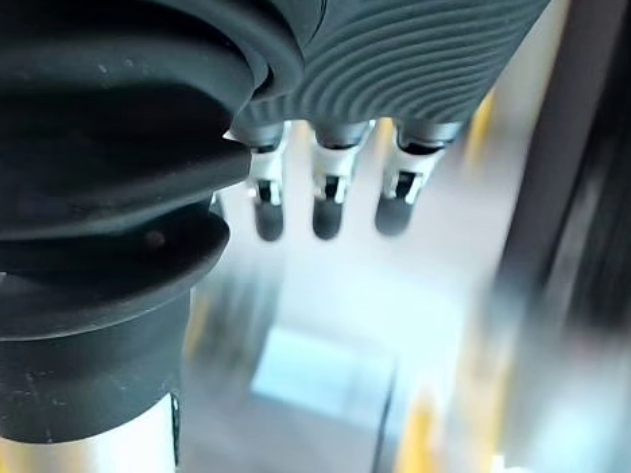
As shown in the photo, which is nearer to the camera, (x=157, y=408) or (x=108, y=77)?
(x=108, y=77)

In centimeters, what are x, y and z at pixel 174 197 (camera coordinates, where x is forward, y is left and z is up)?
(5.9, 2.1, 0.6)

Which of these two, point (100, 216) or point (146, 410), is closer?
point (100, 216)

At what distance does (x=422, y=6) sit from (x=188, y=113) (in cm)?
4.4

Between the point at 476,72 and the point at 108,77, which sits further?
the point at 476,72

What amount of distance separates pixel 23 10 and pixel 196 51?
19 mm

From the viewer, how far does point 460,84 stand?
10.1cm

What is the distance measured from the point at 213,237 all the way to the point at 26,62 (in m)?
0.038

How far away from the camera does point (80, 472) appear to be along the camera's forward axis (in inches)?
2.80

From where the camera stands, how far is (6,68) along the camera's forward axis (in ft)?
0.137

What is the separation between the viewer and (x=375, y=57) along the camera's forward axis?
85 millimetres

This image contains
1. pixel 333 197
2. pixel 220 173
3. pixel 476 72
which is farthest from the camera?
pixel 333 197

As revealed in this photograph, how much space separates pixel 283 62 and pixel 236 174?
0.061 ft

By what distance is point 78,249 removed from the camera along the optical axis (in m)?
0.057

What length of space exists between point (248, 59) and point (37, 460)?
0.261 feet

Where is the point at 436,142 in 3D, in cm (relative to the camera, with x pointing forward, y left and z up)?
(13.7, -3.8, 2.9)

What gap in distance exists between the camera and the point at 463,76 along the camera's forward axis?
0.320 feet

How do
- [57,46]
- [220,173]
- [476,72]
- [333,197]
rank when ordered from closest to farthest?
[57,46], [220,173], [476,72], [333,197]

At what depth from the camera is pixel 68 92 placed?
0.047 meters

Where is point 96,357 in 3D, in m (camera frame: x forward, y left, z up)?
(0.063, 0.036, -0.020)

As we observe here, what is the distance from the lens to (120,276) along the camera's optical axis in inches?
2.31

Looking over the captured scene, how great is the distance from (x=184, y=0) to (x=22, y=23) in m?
0.017

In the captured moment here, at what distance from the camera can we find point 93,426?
2.68 inches
